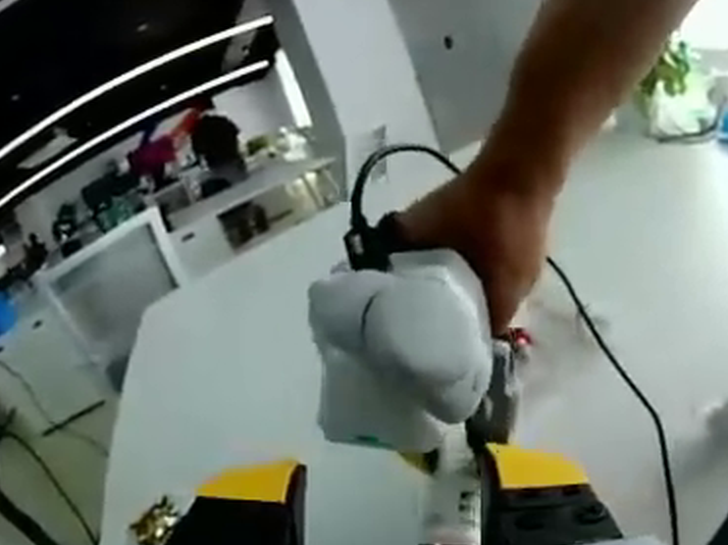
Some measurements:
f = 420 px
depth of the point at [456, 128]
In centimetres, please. around 378 cm
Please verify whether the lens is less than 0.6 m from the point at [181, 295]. nope
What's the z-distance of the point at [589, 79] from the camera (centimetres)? around 16 cm
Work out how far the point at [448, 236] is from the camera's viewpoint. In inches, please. around 8 in
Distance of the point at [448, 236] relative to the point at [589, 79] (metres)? around 0.11 m
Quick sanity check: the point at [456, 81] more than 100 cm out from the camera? yep
